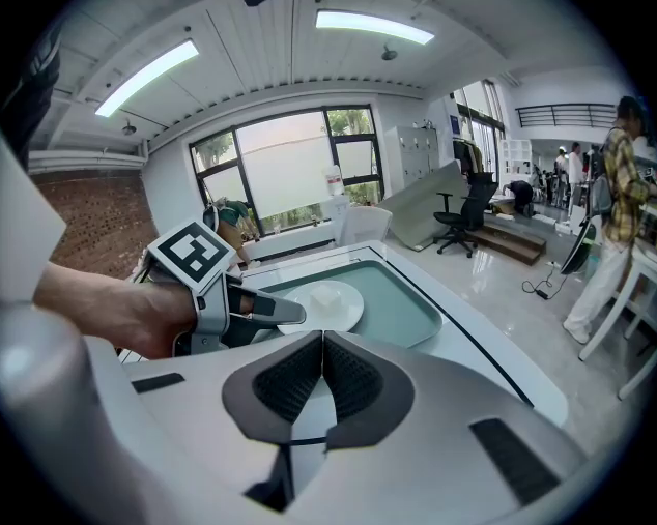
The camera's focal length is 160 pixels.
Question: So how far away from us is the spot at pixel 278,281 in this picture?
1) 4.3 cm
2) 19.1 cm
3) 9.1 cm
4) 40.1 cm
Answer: 4)

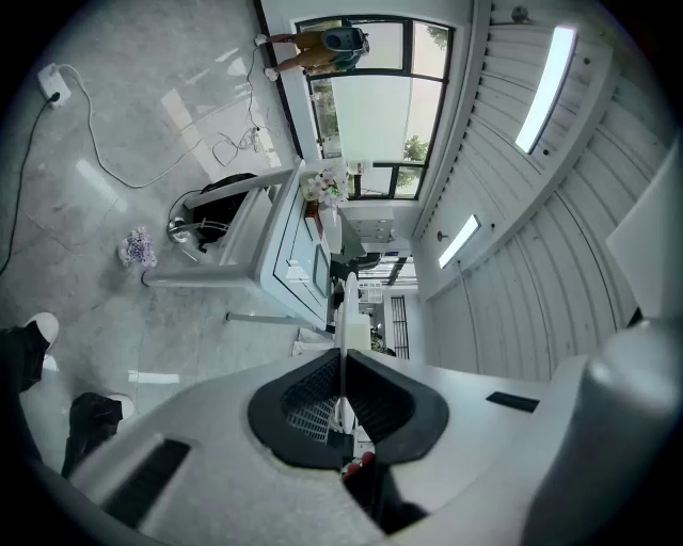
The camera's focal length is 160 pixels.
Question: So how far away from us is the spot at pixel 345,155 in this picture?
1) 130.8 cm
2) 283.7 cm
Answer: 2)

